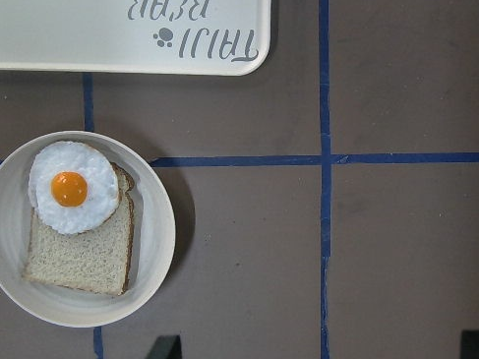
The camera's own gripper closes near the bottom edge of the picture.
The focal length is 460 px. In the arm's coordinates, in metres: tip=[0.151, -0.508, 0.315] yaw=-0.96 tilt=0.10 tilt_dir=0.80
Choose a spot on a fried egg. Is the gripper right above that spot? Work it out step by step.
Fried egg: pixel (73, 182)
Where the gripper would land: (303, 229)
Error right in the picture ≈ -0.223 m
Error up in the picture ≈ 0.054 m
Picture right, in the arm's axes = (cos(yaw), sin(yaw)) = (cos(-0.96), sin(-0.96)) = (0.574, -0.819)
Picture up, in the arm's axes = (-sin(yaw), cos(yaw)) = (0.819, 0.574)
Move = error right * picture right + error up * picture up = -0.223 * (0.574, -0.819) + 0.054 * (0.819, 0.574) = (-0.084, 0.214) m
Goal = tip + move = (0.151, -0.508) + (-0.084, 0.214) = (0.067, -0.294) m
Length of the move = sqrt((-0.084)^2 + 0.214^2) = 0.230 m
Lined up (within 0.02 m)? 0.230 >= 0.02, so no
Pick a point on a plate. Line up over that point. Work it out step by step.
Plate: pixel (5, 208)
Where the gripper would land: (303, 229)
Error right in the picture ≈ -0.303 m
Error up in the picture ≈ 0.029 m
Picture right, in the arm's axes = (cos(yaw), sin(yaw)) = (cos(-0.96), sin(-0.96)) = (0.574, -0.819)
Picture up, in the arm's axes = (-sin(yaw), cos(yaw)) = (0.819, 0.574)
Move = error right * picture right + error up * picture up = -0.303 * (0.574, -0.819) + 0.029 * (0.819, 0.574) = (-0.150, 0.265) m
Goal = tip + move = (0.151, -0.508) + (-0.150, 0.265) = (0.001, -0.243) m
Length of the move = sqrt((-0.150)^2 + 0.265^2) = 0.305 m
Lined up before moving (within 0.02 m)? 0.305 >= 0.02, so no
